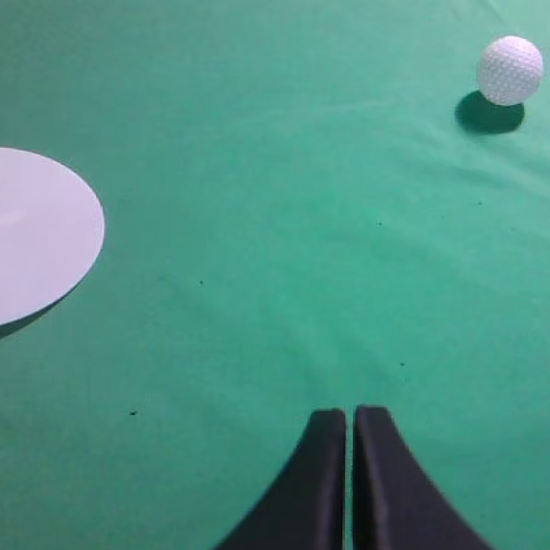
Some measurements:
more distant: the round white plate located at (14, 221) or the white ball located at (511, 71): The white ball.
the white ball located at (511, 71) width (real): 3.7 centimetres.
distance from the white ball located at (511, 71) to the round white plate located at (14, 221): 28.5 centimetres.
